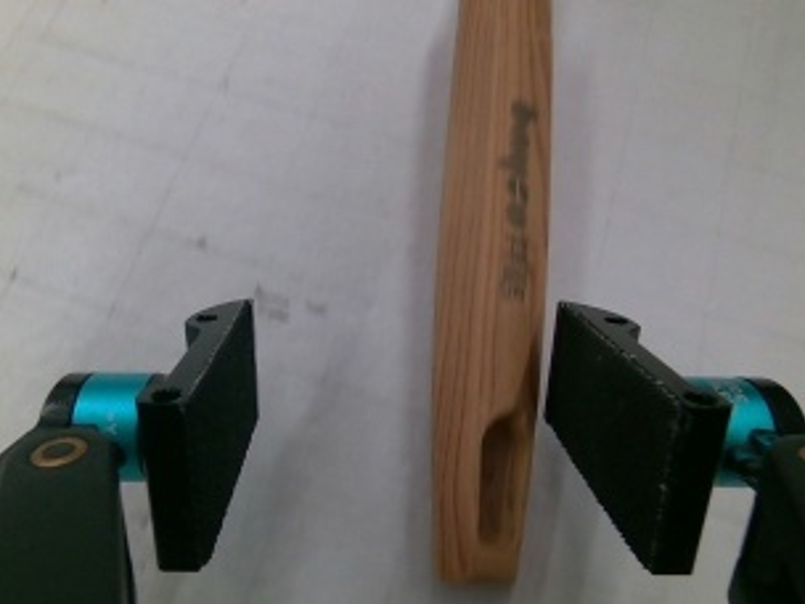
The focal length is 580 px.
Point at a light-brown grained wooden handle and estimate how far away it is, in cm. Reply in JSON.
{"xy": [499, 131], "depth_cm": 9.6}
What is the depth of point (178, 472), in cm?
6.4
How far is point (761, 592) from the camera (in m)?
0.06
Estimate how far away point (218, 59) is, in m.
0.14
